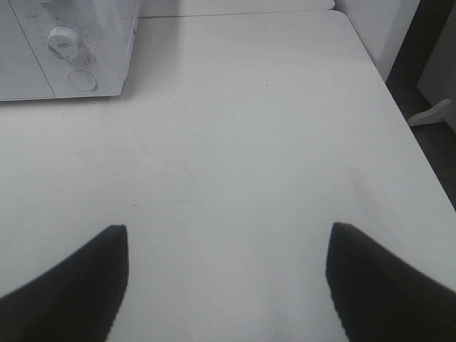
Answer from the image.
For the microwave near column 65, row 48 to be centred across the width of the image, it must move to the right.
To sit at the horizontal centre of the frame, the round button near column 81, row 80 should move right.
